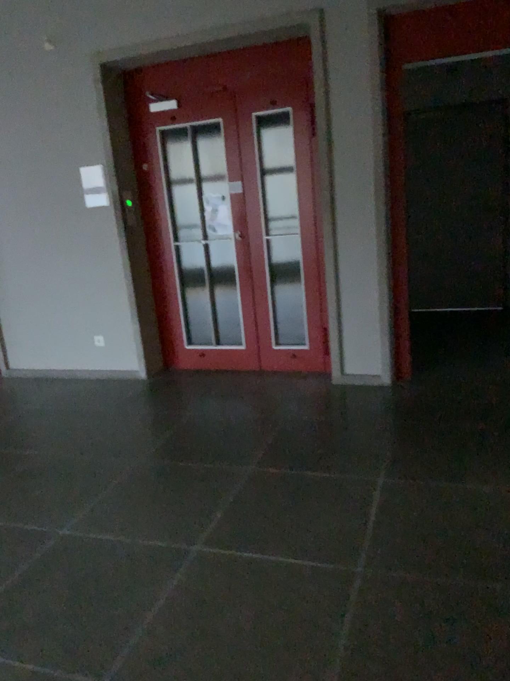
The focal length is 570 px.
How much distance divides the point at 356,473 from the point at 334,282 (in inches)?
61.5

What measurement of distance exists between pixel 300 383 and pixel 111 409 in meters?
1.39

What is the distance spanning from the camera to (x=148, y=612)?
2004 millimetres

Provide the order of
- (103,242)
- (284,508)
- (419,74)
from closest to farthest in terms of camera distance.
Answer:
(284,508) < (419,74) < (103,242)

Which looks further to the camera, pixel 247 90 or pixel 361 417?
pixel 247 90

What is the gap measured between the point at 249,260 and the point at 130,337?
1190mm

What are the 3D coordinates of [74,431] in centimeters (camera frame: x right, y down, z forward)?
(-118, 64, 372)

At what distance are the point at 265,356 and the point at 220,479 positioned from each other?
171cm

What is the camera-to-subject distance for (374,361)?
4016 mm

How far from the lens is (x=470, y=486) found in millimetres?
2625

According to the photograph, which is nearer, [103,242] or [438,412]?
[438,412]

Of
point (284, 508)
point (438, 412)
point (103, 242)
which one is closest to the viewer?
point (284, 508)

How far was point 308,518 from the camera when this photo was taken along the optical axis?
8.14ft

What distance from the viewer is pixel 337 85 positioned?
360 cm

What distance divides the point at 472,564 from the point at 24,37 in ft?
15.0

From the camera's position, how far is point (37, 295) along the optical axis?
16.0 ft

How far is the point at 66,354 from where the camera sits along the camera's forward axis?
4930 mm

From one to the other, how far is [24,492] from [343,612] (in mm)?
1837

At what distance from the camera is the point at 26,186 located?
4.62 metres

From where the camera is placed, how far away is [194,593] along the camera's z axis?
207 cm

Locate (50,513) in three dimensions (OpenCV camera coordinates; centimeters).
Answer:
(-98, 87, 273)

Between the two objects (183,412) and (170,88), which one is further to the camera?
(170,88)

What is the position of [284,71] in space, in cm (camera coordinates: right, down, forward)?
(21, -181, 394)
